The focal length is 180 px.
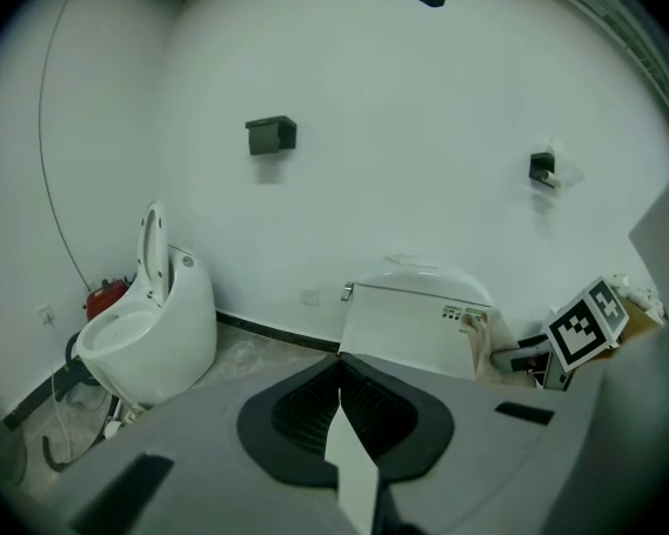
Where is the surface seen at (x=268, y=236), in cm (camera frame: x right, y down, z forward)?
(-30.4, -14.2, 78.4)

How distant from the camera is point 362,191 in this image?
2.076 ft

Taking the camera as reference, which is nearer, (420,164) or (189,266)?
(420,164)

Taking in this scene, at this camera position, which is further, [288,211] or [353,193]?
[288,211]

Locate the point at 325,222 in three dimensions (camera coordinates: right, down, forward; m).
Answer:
(-0.038, -0.182, 0.708)

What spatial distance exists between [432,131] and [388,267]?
539mm

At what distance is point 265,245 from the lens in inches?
31.60

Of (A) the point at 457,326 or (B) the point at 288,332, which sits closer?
(A) the point at 457,326

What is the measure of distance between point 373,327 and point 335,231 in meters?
0.413

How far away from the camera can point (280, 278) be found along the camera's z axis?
84.9 cm

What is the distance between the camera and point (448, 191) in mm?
564

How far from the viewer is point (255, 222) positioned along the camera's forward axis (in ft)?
2.532

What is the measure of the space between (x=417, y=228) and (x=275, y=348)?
3.126 feet

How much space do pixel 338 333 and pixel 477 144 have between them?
1049 mm

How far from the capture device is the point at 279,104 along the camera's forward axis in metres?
0.554

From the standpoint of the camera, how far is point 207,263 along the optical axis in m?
0.935

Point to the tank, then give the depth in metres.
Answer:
(415,319), 0.421 metres

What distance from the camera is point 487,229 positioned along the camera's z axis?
57.7cm
